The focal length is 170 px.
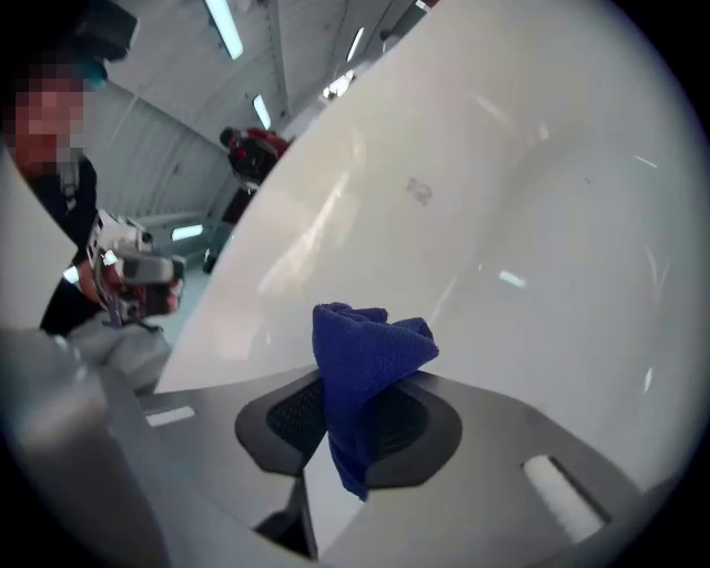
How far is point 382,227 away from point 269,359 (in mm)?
361

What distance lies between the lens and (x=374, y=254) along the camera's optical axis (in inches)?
12.87

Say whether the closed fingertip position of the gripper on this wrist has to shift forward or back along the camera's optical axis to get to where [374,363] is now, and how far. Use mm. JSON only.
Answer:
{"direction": "back", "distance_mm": 27}

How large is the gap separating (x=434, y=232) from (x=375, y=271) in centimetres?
15.7

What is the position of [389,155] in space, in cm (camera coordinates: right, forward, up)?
(7.2, 28.9, 25.1)

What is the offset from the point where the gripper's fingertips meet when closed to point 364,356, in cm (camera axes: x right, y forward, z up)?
(1.2, -2.7, 1.5)

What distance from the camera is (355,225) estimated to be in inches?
12.14

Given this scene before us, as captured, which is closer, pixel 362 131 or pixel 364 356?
pixel 364 356

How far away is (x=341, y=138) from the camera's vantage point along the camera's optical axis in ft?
0.86

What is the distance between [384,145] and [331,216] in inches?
7.35

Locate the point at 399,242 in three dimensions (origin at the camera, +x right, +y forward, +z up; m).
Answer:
(0.093, 0.331, 0.078)

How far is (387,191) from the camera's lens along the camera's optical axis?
30.4 cm

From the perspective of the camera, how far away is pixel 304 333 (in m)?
0.32

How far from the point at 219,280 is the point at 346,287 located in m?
0.24

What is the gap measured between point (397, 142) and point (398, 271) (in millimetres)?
274

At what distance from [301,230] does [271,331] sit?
20.5cm

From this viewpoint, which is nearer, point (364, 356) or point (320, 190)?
point (364, 356)

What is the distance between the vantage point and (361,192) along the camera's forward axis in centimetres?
29.7

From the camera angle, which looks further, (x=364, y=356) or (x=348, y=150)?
(x=348, y=150)

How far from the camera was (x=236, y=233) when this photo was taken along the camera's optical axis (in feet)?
0.84

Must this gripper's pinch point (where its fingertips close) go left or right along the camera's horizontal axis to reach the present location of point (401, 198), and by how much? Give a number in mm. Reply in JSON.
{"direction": "right", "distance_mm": 101}

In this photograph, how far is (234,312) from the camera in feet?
0.92

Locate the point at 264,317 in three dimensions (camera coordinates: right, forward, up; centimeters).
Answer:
(-17.5, 29.9, -7.3)

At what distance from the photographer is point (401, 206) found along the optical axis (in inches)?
12.39

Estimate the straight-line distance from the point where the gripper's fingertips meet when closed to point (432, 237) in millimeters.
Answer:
326
